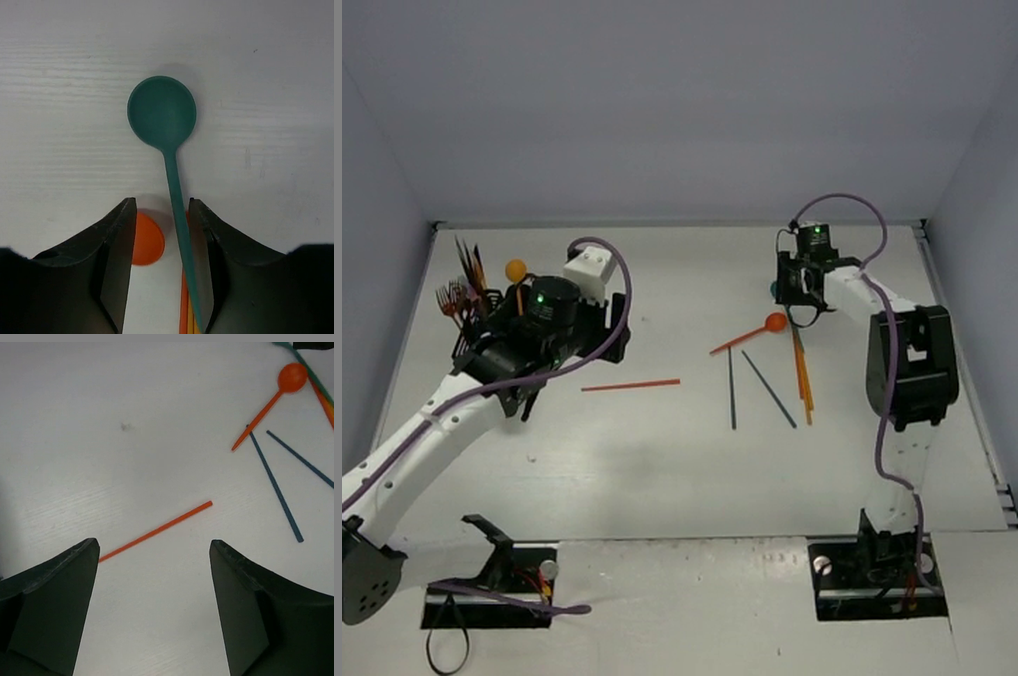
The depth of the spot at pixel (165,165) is 17 centimeters.
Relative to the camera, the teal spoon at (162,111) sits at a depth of 16 centimeters.
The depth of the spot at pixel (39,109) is 18 centimeters.
